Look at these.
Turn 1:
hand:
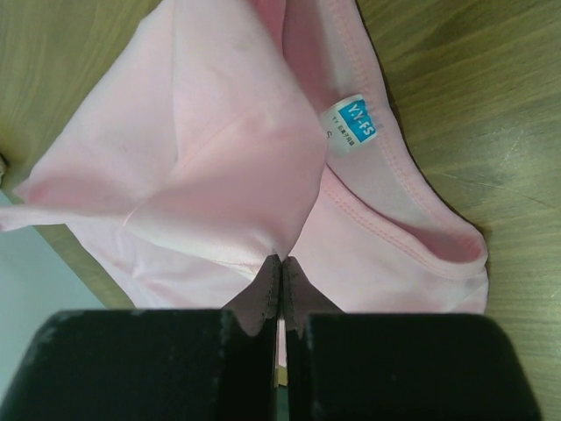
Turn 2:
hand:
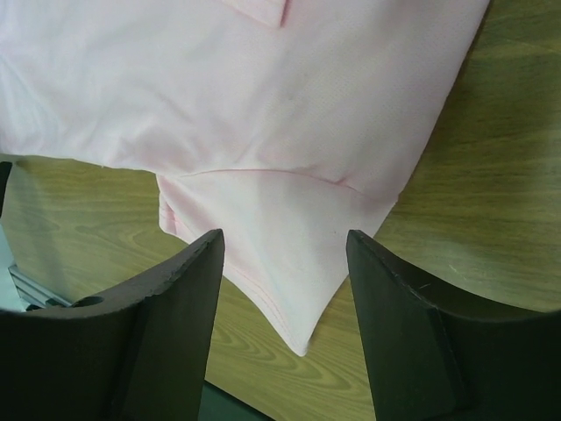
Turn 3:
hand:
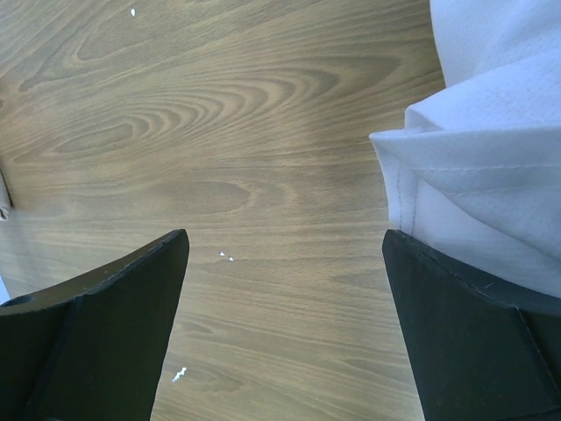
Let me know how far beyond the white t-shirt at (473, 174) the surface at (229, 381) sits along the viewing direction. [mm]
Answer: 269
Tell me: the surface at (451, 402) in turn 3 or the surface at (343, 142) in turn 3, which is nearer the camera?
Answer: surface at (451, 402) in turn 3
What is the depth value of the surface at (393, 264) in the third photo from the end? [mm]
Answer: 237
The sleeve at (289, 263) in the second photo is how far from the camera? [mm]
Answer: 227
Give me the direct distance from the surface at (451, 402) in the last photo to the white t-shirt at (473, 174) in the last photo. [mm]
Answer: 61
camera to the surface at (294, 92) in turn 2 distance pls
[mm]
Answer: 184
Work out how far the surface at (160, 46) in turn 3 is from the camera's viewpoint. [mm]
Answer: 267
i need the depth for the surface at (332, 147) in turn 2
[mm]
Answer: 179
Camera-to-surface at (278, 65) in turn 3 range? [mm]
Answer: 218
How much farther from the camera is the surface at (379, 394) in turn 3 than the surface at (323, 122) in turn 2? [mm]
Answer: 69
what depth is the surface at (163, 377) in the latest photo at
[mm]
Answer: 416
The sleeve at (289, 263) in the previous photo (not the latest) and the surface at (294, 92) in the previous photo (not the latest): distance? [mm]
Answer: 107
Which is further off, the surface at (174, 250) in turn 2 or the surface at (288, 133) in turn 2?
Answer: surface at (174, 250) in turn 2
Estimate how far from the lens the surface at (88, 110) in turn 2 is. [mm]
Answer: 345
